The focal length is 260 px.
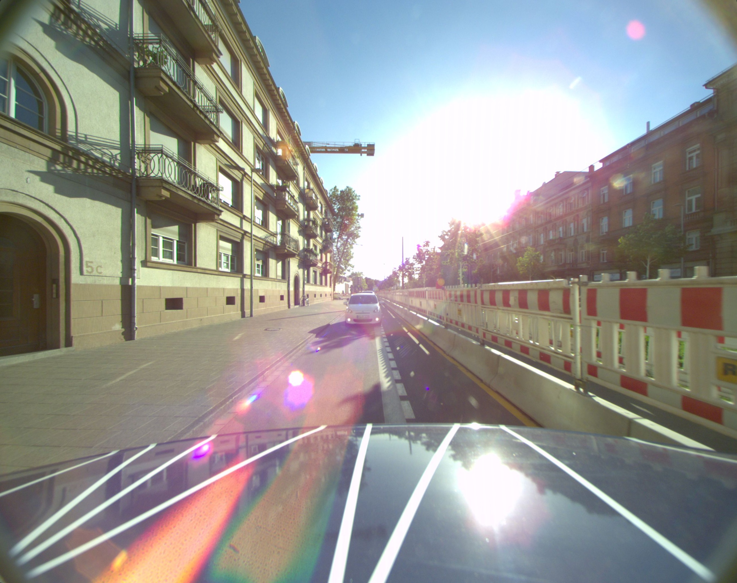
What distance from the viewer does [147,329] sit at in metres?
8.05

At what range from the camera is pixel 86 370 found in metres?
5.18

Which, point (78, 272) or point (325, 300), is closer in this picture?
point (78, 272)

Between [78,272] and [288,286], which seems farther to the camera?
[288,286]

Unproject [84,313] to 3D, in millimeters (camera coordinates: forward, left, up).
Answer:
(6302, 6939, -457)

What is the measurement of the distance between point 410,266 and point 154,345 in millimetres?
29316

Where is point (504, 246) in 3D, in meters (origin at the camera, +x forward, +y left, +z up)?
(57.02, -29.73, 10.54)

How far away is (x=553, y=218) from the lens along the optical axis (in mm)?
41105

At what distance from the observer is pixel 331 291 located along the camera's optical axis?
41.9 meters

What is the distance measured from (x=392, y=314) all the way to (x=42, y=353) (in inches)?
584

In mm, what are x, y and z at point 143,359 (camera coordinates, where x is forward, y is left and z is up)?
(6026, 5269, -1517)

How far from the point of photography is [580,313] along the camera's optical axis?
2427mm

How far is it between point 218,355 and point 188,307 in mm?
4563

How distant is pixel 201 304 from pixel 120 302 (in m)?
3.37

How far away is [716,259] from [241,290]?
120ft

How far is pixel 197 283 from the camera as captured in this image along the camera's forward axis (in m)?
10.3

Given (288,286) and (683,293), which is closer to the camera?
(288,286)

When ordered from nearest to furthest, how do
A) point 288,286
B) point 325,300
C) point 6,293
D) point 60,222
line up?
1. point 6,293
2. point 60,222
3. point 288,286
4. point 325,300

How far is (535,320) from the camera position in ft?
10.2

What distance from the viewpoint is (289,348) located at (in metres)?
7.62

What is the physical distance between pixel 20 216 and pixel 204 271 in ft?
18.4

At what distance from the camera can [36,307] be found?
18.4 ft

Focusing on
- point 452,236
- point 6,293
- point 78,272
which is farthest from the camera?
point 452,236
